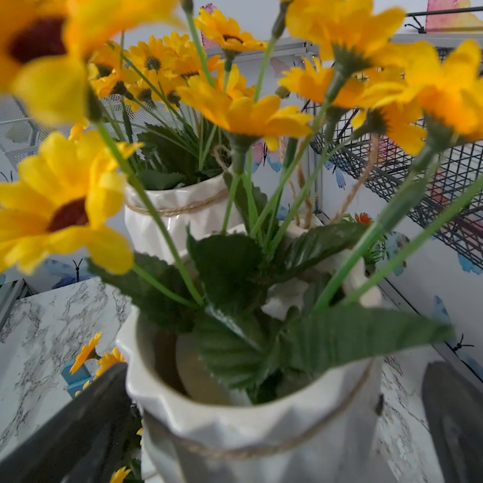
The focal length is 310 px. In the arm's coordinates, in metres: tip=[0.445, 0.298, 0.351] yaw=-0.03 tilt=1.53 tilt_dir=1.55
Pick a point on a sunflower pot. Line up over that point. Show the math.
Sunflower pot: at (302, 436)
Where the gripper would land: below the image
Offset right in the image ≈ 0.009 m
Offset up in the image ≈ -0.018 m, ignoring height (the point only appears above the landing spot because of the viewpoint)
Image right, in the arm's axes = (cos(yaw), sin(yaw)) = (cos(-0.03), sin(-0.03)) = (1.000, -0.030)
Image up, in the arm's axes = (-sin(yaw), cos(yaw)) = (0.030, 1.000)
Move = offset right * image right + offset up * image up = 0.009 * (1.000, -0.030) + (-0.018) * (0.030, 1.000) = (0.008, -0.018) m
New position = tip + move = (0.445, 0.298) + (0.008, -0.018) = (0.453, 0.280) m
Distance to move = sqrt(0.008^2 + (-0.018)^2) = 0.01970 m
Lined up already (within 0.02 m)? 0.01970 < 0.02, so yes
